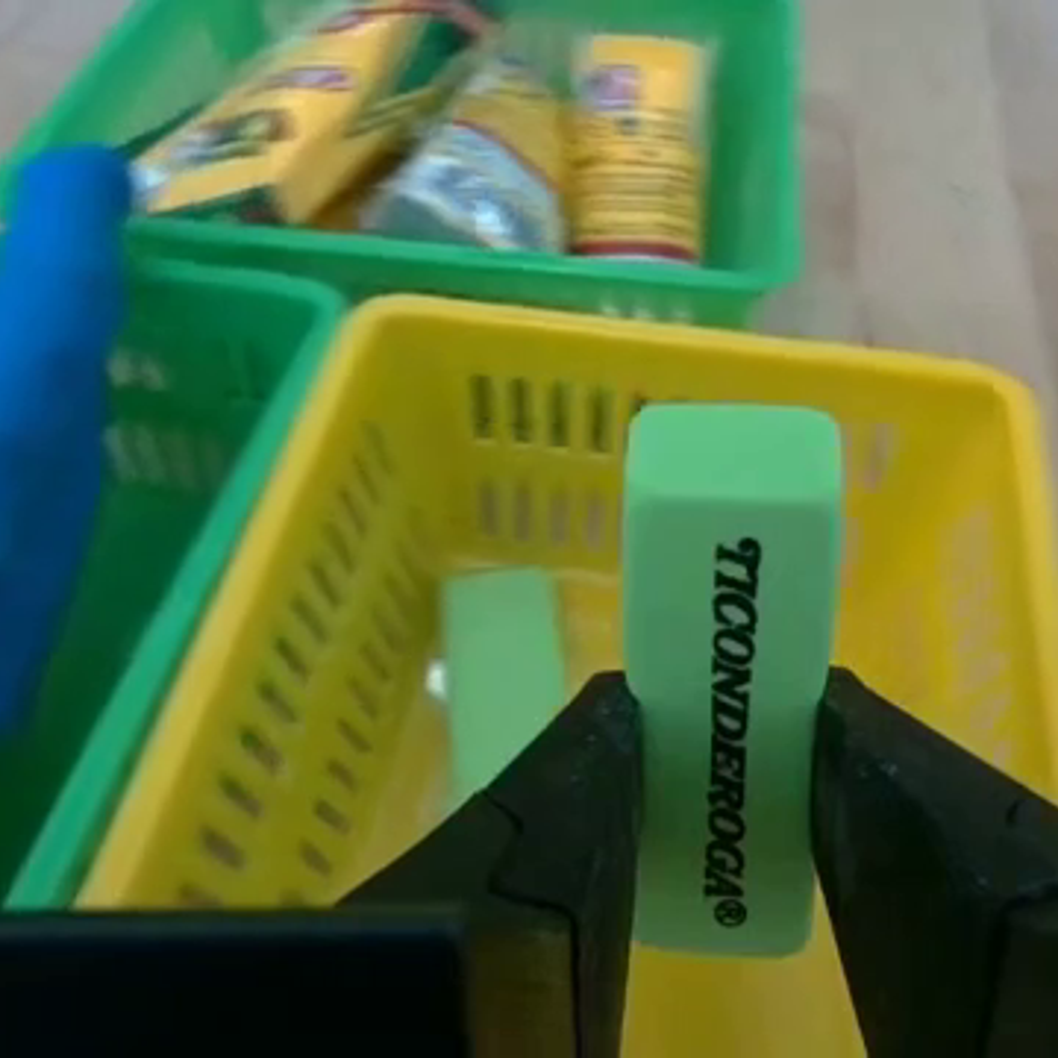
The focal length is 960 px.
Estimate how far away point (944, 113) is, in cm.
30.9
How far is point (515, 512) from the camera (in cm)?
18.6
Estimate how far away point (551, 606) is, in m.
0.18
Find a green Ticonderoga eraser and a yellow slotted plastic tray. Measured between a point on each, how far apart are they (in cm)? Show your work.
Green Ticonderoga eraser: at (730, 465), depth ~ 8.8 cm
Yellow slotted plastic tray: at (451, 468), depth ~ 18.0 cm
Gap in the image plane ~ 4.3 cm
Depth gap = 18.0 - 8.8 = 9.2 cm
Distance = sqrt(gap in the image plane**2 + depth gap**2) = sqrt(4.3**2 + 9.2**2) = 10.2 cm
